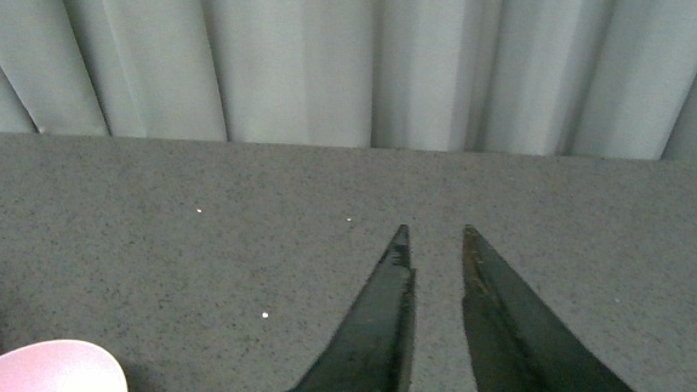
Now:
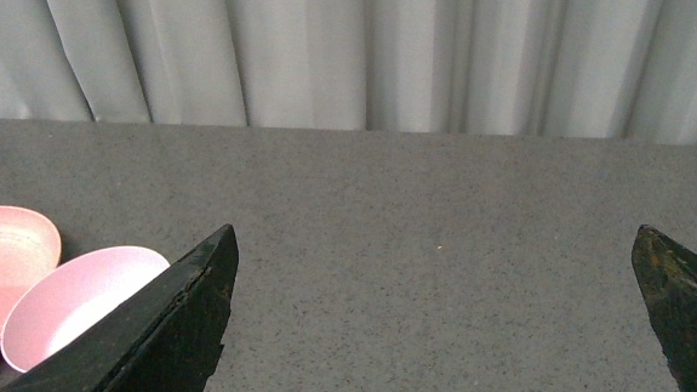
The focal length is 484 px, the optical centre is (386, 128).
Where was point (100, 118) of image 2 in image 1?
[44, 129]
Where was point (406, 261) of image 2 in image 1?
[436, 339]
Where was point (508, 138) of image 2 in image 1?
[541, 160]
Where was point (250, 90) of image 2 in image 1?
[231, 99]
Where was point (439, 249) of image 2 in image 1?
hidden
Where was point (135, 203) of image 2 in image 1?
[83, 251]
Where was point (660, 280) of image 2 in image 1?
on the gripper
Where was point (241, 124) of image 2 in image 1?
[220, 138]
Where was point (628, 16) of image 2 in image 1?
[696, 20]
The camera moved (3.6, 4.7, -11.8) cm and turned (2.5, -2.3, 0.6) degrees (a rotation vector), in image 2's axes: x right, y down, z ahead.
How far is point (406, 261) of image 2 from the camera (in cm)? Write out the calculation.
Match in image 1: (436, 339)
Lens distortion: small
Without the rotation = (436, 339) rotated by (-2.5, 2.3, -0.6) degrees = (459, 365)
Shift in y = 365 - 261 = 104 px
Pixels from centre = 365 - 128 = 237 px
Depth = (focal length · move down - pixels from centre · move ahead) / shift = (484 · 4.7 - 237 · (-11.8)) / 104 = (2274.8 - (-2796.6)) / 104 = 5071.4 / 104 = 48.8 cm
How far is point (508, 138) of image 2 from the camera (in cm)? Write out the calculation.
Match in image 1: (541, 160)
Lens distortion: small
Without the rotation = (541, 160) rotated by (-2.5, 2.3, -0.6) degrees = (564, 180)
Shift in x = 564 - 508 = 56 px
Pixels from centre = 564 - 386 = 178 px
Depth = (focal length · move right - pixels from centre · move ahead) / shift = (484 · 3.6 - 178 · (-11.8)) / 56 = (1742.4 - (-2100.4)) / 56 = 3842.8 / 56 = 68.6 cm
